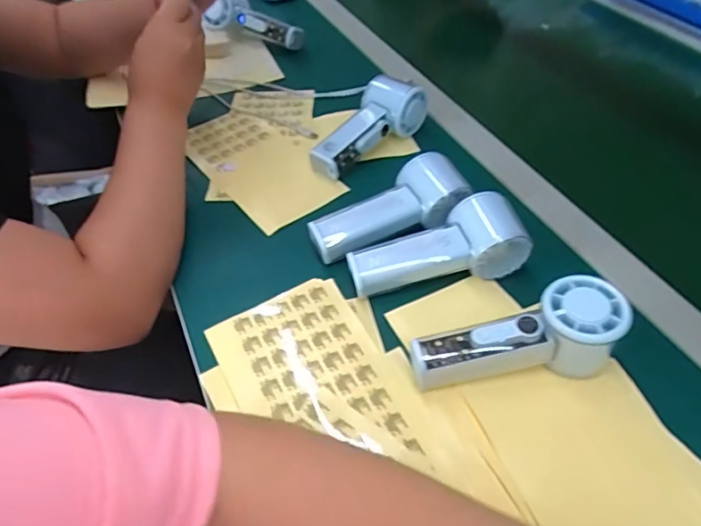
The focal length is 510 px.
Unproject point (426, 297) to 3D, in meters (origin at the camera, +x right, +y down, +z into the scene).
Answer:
(0.066, 0.030, 0.442)

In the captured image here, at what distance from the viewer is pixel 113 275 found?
1.382 ft

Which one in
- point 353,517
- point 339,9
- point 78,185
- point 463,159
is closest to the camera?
point 353,517

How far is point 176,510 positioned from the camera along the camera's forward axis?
21.8cm

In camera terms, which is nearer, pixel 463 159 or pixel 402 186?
pixel 402 186

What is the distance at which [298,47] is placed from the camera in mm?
740

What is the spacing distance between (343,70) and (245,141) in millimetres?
256

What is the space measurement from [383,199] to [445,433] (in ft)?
0.719

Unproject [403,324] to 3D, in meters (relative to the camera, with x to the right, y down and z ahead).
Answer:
(0.045, 0.052, 0.431)

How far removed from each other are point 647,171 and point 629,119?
9.8 cm

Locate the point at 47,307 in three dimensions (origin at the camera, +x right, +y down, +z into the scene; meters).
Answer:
(-0.232, 0.034, 0.390)

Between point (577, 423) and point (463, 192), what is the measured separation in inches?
8.17

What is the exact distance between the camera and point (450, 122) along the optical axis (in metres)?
0.662

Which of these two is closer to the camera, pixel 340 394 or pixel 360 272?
pixel 340 394

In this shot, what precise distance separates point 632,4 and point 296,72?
569mm

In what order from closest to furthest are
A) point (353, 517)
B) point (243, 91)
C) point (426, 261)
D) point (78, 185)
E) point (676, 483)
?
point (353, 517)
point (676, 483)
point (426, 261)
point (243, 91)
point (78, 185)

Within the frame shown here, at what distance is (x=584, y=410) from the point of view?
0.370 meters

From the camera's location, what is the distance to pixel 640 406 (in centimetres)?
36.5

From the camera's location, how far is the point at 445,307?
438 millimetres

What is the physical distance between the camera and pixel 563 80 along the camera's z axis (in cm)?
96.2

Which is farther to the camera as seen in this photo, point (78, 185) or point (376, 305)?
point (78, 185)

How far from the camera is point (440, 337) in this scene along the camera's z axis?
372mm

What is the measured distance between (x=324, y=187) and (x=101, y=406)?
35.1 centimetres
